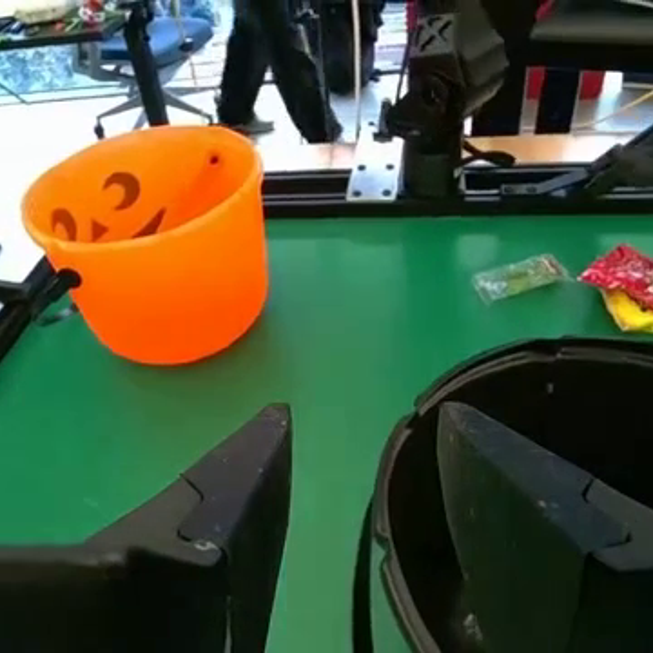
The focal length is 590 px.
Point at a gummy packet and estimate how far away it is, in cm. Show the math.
Position in the image: (501, 282)
Edges: (476, 290), (562, 264)
Span in pixels = sqrt((562 - 476)^2 + (290 - 264)^2) = 90 px
True span ≈ 7.6 cm
Distance = focal length * true span / span in pixels = 590 * 7.6 / 90 = 49.8 cm
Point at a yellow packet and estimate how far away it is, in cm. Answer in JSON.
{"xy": [635, 318], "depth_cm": 42.1}
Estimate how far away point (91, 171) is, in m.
0.474
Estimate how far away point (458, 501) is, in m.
0.091
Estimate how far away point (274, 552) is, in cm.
8.9
